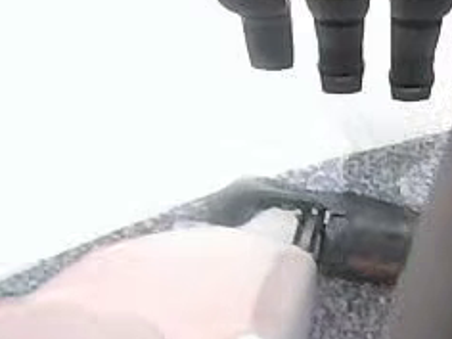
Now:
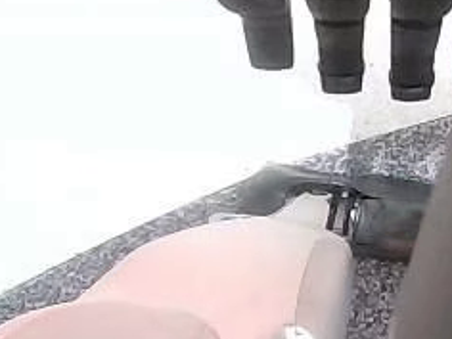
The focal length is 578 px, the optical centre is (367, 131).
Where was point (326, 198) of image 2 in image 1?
[294, 213]
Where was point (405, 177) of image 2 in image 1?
[376, 197]
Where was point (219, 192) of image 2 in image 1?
[189, 204]
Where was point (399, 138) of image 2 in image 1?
[374, 158]
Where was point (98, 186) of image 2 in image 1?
[66, 192]
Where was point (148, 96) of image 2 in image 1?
[123, 103]
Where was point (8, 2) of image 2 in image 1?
out of view
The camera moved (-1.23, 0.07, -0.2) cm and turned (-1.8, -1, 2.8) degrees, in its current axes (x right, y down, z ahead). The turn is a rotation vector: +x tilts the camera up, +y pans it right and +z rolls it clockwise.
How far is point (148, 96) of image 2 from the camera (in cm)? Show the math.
In image 1: (123, 103)
Lens distortion: small
Without the rotation = (123, 103) rotated by (1.8, 1, -2.8) degrees = (133, 97)
Parallax in x = 133 - 148 = -15 px
Pixels from centre = 133 - 367 = -234 px
Depth = (focal length × move right - pixels from centre × move ahead) / parallax = (578 × (-1.23) - (-234) × (-0.2)) / (-15) = (-710.94 - 46.8) / (-15) = -757.74 / (-15) = 50.5 cm
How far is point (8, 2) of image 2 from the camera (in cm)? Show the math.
In image 1: out of view, so can't triangulate
Depth by eye ≈ 51.4 cm
